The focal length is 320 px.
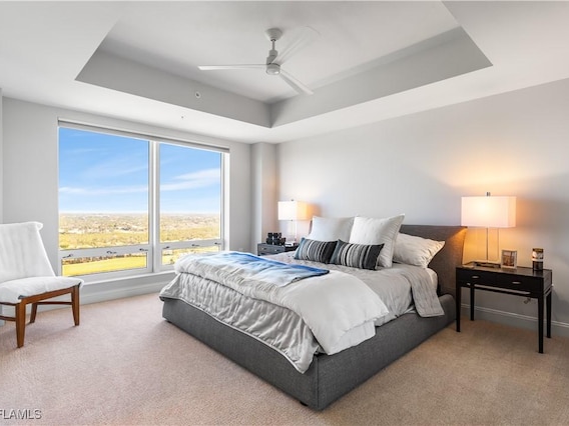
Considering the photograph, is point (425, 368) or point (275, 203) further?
point (275, 203)

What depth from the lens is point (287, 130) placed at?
4.81m

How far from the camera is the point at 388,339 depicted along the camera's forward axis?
2.36 m

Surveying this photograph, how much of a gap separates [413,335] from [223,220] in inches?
149

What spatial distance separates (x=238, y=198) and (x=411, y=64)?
348cm

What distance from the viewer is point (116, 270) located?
4.49 meters

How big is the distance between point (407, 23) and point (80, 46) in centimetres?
256

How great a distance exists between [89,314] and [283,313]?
2.71 m

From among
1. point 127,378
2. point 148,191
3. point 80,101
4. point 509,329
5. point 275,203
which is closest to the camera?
point 127,378

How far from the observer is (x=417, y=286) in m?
2.85

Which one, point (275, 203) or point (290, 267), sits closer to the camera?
point (290, 267)

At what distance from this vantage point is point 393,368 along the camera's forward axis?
2.35 m

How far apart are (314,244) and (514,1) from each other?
101 inches

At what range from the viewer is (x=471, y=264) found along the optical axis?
326 cm

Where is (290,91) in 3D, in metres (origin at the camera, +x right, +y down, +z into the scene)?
(0.08, -1.59, 4.19)

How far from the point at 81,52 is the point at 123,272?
9.65 feet

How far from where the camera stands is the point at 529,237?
3097mm

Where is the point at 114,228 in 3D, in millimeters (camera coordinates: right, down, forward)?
(-2325, 213, 4476)

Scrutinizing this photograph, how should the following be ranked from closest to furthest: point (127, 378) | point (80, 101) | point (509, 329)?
point (127, 378)
point (509, 329)
point (80, 101)

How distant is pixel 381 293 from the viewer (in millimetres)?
2466

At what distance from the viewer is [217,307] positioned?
2667mm

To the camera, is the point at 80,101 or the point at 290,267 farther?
the point at 80,101

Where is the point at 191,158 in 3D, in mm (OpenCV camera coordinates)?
(-1496, -884, 5251)
